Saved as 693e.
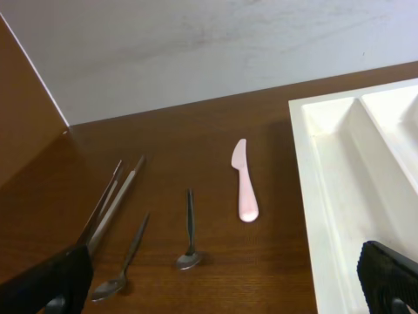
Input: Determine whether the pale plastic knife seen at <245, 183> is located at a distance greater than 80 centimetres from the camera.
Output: no
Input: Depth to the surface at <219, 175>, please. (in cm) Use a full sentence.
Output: The image puts the surface at <219, 175> at a depth of 39.1 centimetres.
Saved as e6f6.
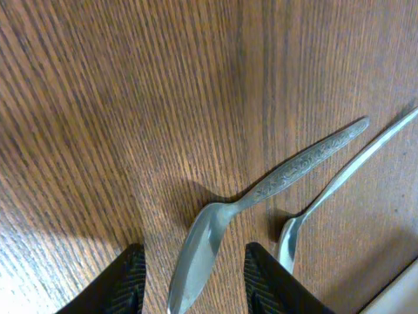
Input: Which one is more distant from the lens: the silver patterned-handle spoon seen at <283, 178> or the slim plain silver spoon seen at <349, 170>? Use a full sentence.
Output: Of the silver patterned-handle spoon seen at <283, 178> and the slim plain silver spoon seen at <349, 170>, the one farther from the camera is the slim plain silver spoon.
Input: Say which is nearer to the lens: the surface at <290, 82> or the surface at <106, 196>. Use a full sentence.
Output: In this photo, of the surface at <290, 82> and the surface at <106, 196>, the one closer to the camera is the surface at <106, 196>.
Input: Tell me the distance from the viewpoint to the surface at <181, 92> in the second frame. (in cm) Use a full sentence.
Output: From where the picture was taken, the surface at <181, 92> in the second frame is about 8.8 centimetres away.
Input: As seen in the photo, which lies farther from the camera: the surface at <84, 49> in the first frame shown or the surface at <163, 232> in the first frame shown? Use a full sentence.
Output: Checking the surface at <84, 49> in the first frame shown against the surface at <163, 232> in the first frame shown, the farther from the camera turns out to be the surface at <84, 49> in the first frame shown.
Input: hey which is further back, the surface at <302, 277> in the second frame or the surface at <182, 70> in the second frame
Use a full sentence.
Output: Ranking the surface at <302, 277> in the second frame and the surface at <182, 70> in the second frame by depth, the farther comes out as the surface at <302, 277> in the second frame.
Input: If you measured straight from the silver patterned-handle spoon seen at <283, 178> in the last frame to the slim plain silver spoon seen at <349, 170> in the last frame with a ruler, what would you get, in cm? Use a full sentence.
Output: Measured in 3D, the distance from the silver patterned-handle spoon seen at <283, 178> in the last frame to the slim plain silver spoon seen at <349, 170> in the last frame is 5.5 centimetres.
